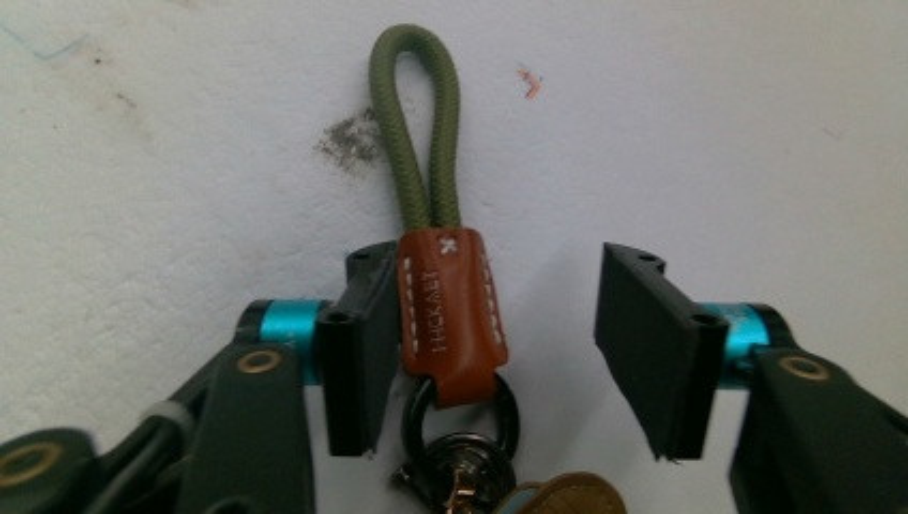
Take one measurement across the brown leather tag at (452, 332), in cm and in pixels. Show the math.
Real size ≈ 4.0 cm
Edge pixels: (447, 230), (457, 403)
Size in pixels = √((457 - 447)² + (403 - 230)²) = 173 px
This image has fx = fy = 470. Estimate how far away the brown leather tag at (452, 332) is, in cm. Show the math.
Distance from the camera = focal length × real size / size in pixels = 470 × 4.0 / 173 = 10.9 cm
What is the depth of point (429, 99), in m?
0.139
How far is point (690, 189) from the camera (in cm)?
14.0
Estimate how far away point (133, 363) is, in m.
0.106
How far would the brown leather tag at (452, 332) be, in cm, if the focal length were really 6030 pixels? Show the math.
Distance from the camera = focal length × real size / size in pixels = 6030 × 4.0 / 173 = 139.4 cm
